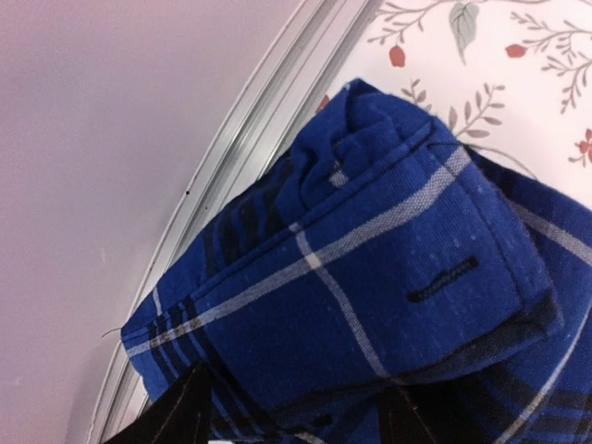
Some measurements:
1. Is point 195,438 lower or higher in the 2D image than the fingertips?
lower
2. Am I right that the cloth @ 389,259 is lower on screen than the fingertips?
no
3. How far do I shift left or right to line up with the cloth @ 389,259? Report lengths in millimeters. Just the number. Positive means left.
-20
